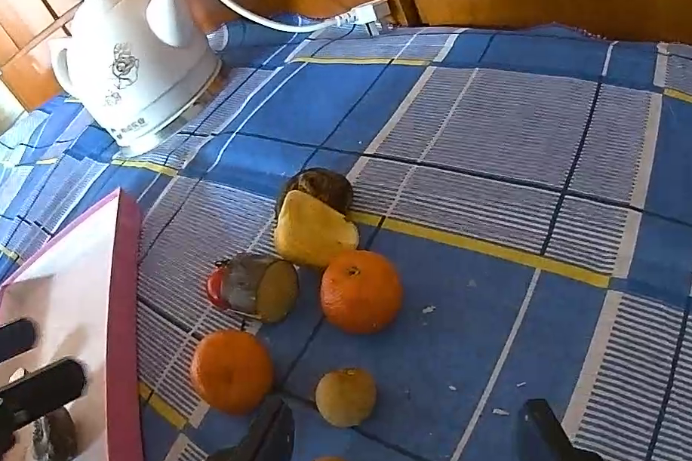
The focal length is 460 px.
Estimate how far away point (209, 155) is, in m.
0.354
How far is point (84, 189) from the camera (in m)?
0.421
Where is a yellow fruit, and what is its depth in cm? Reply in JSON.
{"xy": [344, 397], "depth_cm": 19.1}
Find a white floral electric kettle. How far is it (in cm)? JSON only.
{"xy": [134, 59], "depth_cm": 34.4}
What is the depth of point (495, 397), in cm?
19.3
